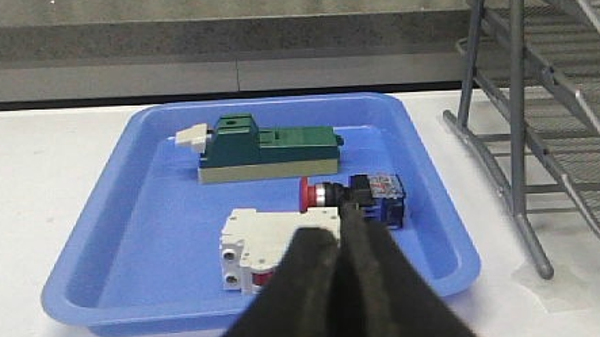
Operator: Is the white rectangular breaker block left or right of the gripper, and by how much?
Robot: Left by 0.048 m.
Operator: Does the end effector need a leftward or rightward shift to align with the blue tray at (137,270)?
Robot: Left.
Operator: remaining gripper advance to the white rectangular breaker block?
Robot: Roughly 0.267 m.
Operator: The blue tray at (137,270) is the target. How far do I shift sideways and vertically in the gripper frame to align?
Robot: Left by 0.130 m / down by 0.181 m.
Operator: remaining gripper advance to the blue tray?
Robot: Roughly 0.289 m.
